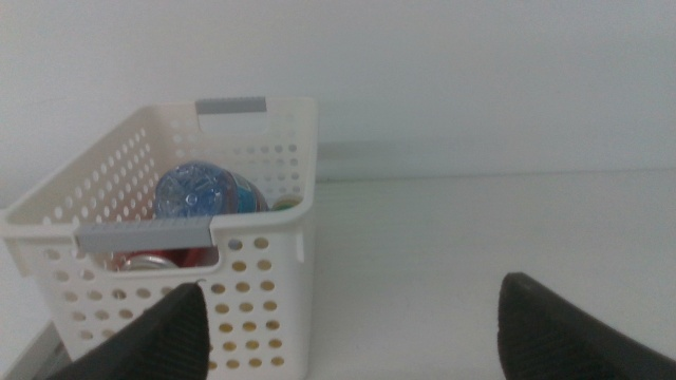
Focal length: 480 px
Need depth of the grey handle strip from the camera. 252 mm
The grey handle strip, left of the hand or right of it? left
